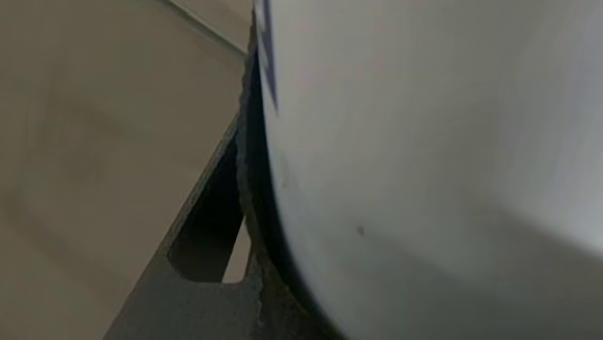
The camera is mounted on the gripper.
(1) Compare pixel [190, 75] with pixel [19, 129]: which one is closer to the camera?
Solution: Pixel [190, 75]
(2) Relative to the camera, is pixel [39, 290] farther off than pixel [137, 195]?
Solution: Yes
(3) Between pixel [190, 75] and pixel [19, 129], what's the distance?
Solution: Roughly 0.208 m
